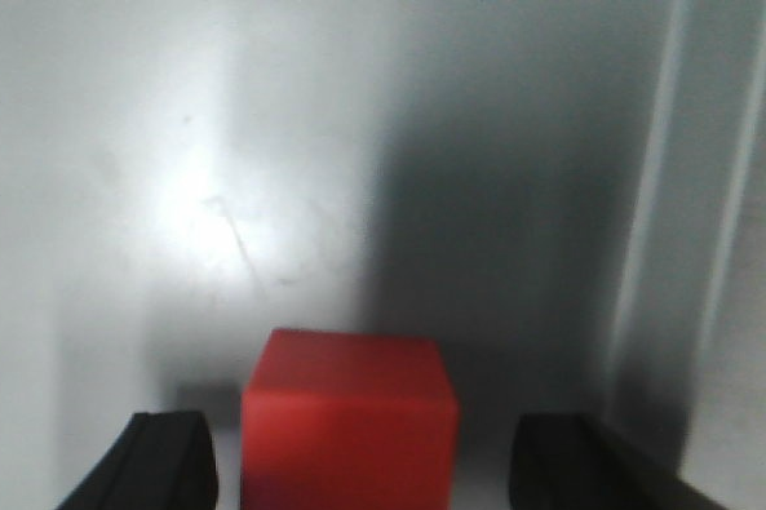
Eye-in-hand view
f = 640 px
Along the viewing direction, how far away is the red block @ column 350, row 416 (inches)? Round it. Return JSON.
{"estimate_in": 4}
